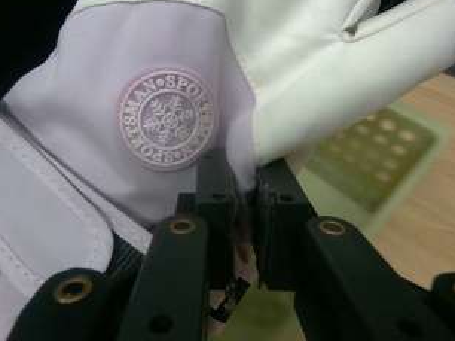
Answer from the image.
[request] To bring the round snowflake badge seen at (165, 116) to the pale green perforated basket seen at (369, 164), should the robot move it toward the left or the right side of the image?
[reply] right
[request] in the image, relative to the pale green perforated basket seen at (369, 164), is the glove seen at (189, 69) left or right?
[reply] left
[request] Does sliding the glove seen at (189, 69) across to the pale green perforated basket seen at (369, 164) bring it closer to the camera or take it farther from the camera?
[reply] farther
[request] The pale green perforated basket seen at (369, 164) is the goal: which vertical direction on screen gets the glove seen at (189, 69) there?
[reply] down
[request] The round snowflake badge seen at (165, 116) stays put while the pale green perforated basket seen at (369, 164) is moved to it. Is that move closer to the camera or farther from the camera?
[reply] closer
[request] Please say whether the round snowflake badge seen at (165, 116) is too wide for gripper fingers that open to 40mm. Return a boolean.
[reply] false
